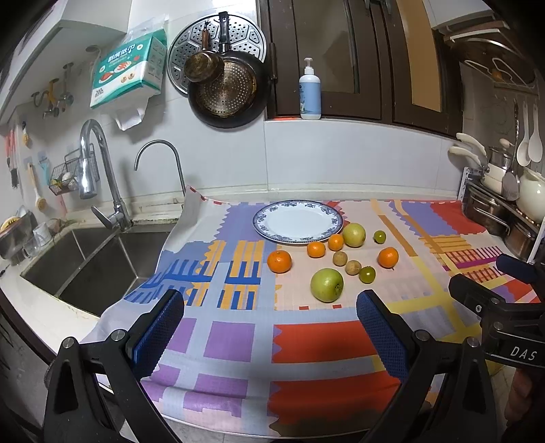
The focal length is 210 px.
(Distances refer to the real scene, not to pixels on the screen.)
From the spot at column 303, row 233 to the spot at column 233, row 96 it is 38 cm.
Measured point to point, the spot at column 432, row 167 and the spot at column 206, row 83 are 73 cm apart.
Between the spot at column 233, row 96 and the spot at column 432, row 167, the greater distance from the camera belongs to the spot at column 432, row 167.
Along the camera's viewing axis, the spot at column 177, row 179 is 61 cm out.
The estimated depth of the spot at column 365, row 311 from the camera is 10 cm.
